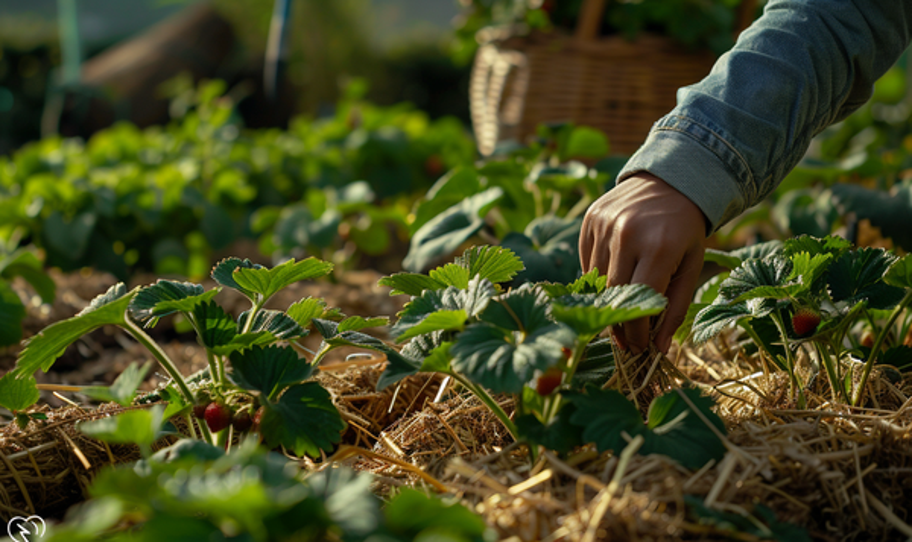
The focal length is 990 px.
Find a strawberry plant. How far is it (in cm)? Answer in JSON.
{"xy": [540, 356], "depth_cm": 73.7}
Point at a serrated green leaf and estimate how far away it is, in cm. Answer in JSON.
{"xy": [660, 427], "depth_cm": 79.2}
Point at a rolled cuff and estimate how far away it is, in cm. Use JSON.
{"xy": [690, 173], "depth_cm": 89.3}
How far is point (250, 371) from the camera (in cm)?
85.0
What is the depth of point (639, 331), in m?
0.879
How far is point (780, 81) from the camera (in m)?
0.939
